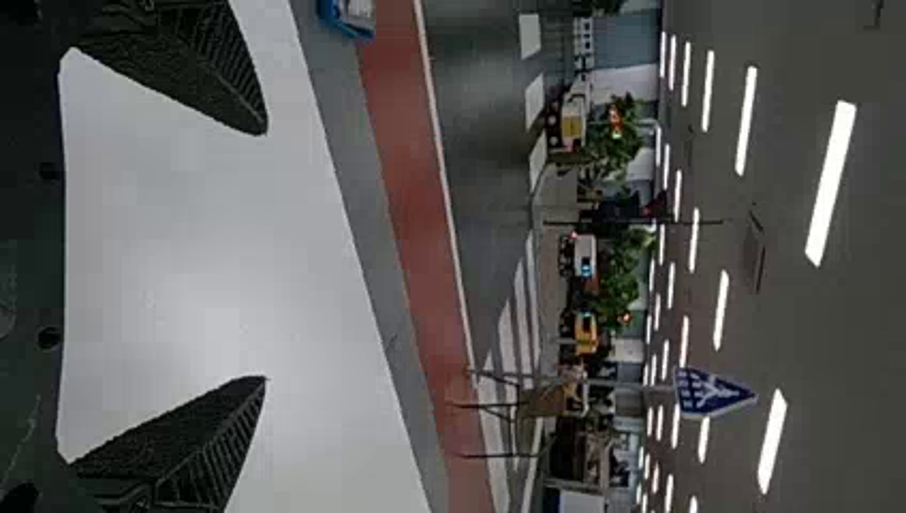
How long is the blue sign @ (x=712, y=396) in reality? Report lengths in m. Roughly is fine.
0.49 m.
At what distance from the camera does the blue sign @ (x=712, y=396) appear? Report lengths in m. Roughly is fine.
2.99 m.
